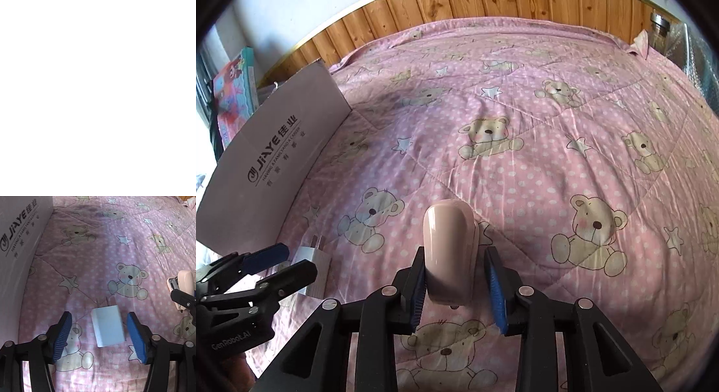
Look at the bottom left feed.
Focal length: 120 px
Determine the physical width of the white charger @ x=109, y=328. Answer in metres. Digits only.
0.031
Along the viewing direction, how far away is the pink bear-print bed quilt @ x=138, y=232 (metres)? Digits only.
0.234
